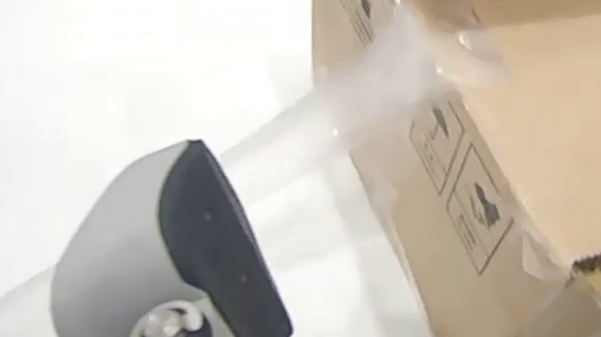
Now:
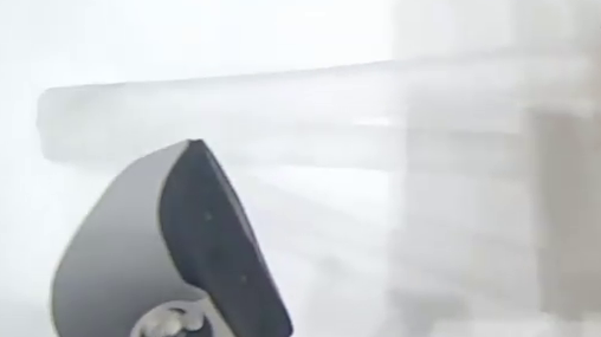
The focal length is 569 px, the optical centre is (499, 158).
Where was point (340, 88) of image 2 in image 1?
[43, 268]
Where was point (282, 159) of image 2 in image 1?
out of view
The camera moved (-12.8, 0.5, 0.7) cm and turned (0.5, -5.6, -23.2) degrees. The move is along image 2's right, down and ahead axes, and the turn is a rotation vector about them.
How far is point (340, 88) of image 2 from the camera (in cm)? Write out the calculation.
In image 1: (43, 268)
Lens distortion: too large to triangulate
Depth by eye ~ 29.7 cm
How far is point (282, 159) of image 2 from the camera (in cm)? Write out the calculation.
In image 1: out of view, so can't triangulate
Depth by eye ~ 26.7 cm
